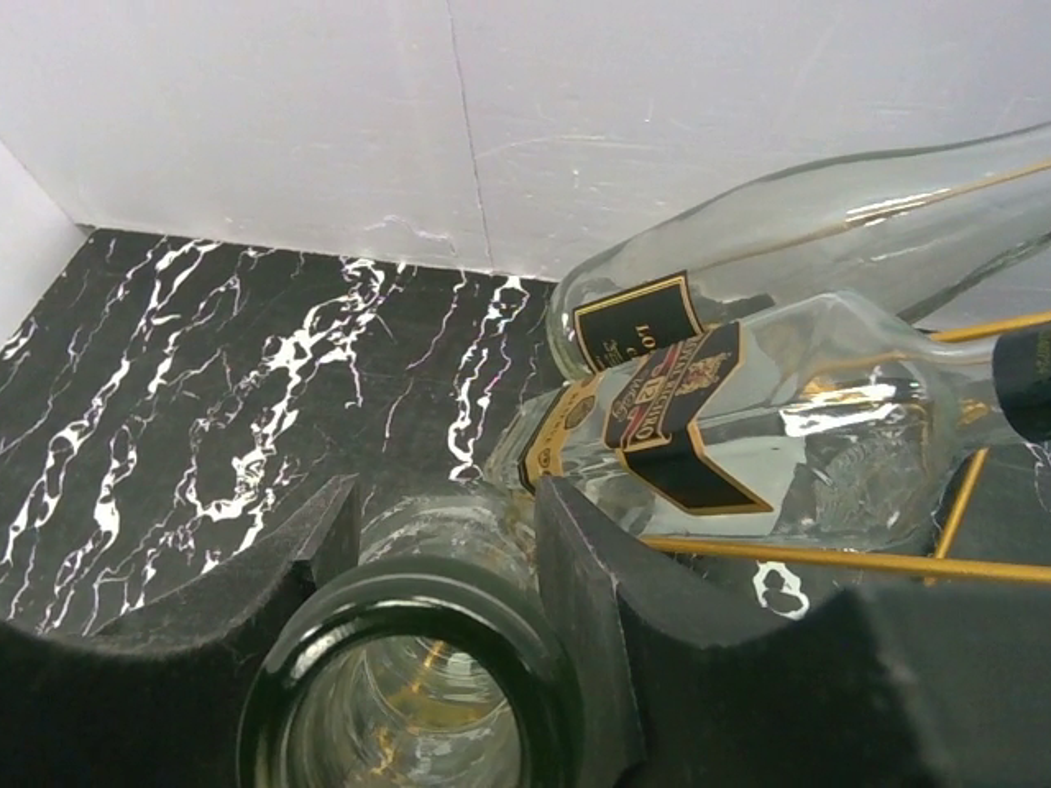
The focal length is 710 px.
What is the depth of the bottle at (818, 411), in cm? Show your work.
Real span ≈ 7.8 cm
Endpoints: (816, 545), (821, 295)
Span in pixels = √((821 − 816)² + (545 − 295)²) = 250 px
Distance = focal length × real span ÷ span in pixels = 710 × 7.8 ÷ 250 = 22.2 cm
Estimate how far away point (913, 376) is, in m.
0.189
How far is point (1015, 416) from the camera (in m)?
0.169
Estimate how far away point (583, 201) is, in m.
0.419
